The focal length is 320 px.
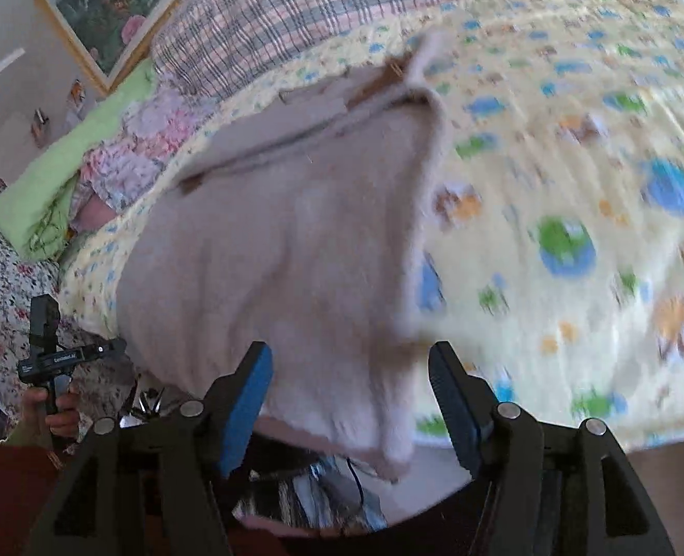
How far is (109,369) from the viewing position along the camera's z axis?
0.611 metres

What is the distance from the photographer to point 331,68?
48.7 cm

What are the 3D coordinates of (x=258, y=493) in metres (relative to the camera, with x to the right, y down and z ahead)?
(-0.130, 0.332, 0.399)

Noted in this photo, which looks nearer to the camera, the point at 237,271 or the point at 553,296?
the point at 553,296

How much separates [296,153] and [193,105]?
74.5 centimetres

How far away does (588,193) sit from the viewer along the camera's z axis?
0.098m

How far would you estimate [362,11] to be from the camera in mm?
501

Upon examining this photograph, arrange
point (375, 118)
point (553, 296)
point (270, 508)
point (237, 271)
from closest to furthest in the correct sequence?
point (553, 296) → point (237, 271) → point (375, 118) → point (270, 508)

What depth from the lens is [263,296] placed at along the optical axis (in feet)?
0.620

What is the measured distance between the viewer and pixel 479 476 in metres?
0.062

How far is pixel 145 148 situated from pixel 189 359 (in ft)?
2.460

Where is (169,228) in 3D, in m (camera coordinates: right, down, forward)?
(-0.197, -0.055, 0.323)

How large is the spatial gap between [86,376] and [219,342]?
65.2 cm

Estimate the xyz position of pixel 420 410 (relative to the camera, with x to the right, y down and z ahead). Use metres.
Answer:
(0.035, 0.060, 0.132)

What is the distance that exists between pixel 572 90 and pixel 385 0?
559mm

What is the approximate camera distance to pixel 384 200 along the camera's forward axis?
168 mm

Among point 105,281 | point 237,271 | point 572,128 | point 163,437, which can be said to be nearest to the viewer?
point 163,437

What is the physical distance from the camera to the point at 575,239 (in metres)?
0.095

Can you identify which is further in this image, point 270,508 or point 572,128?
point 270,508

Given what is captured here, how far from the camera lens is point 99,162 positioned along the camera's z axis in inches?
24.65

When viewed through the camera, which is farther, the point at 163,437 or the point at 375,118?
the point at 375,118

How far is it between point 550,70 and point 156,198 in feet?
2.391

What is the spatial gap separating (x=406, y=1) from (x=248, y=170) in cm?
51.9
